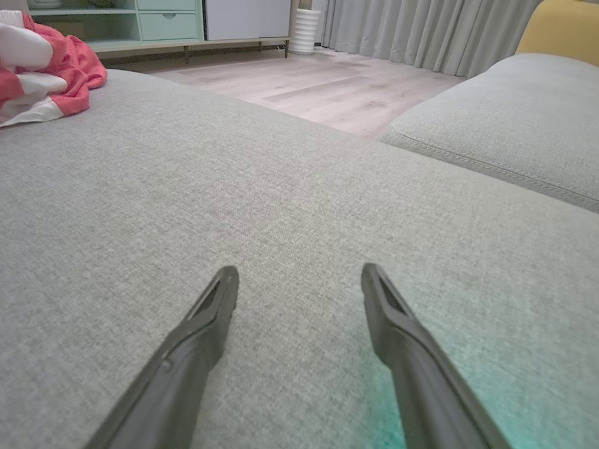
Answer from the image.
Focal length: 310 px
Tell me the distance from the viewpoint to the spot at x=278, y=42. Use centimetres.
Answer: 302.0
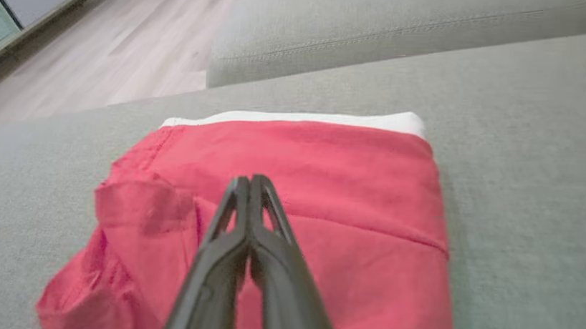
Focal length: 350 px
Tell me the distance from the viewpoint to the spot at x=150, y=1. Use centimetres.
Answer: 218.2
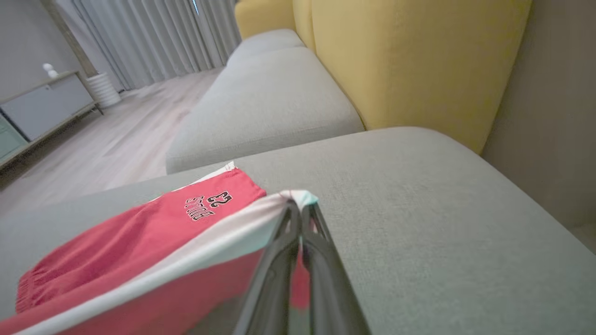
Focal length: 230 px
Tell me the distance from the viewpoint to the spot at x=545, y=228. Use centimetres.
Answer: 24.2
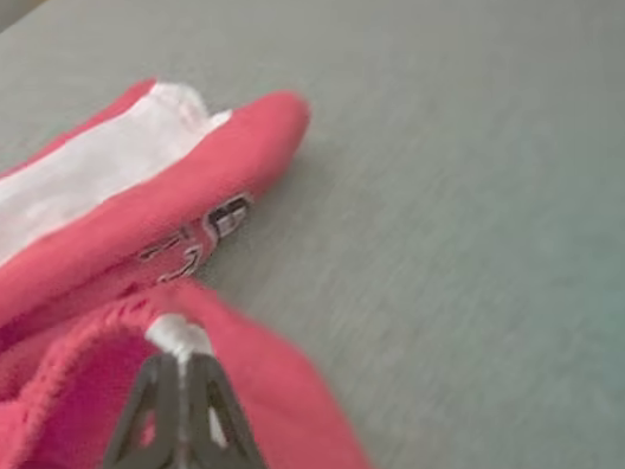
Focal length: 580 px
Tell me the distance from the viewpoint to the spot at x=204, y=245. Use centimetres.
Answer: 19.8
